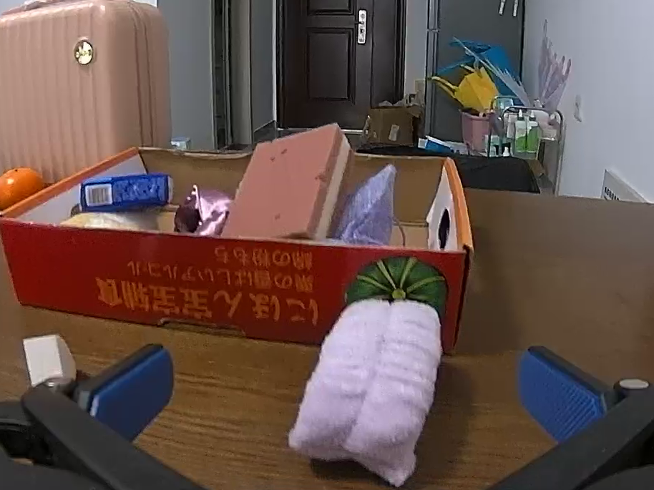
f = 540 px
Operator: In the image, does the red cardboard box at <276, 290> appear up or down from the lilac towel at <368, 397>?
Robot: up
Operator: Is the lilac towel at <368, 397> too wide to fit in the gripper, which opens to 9 centimetres? Return a boolean.
Robot: False
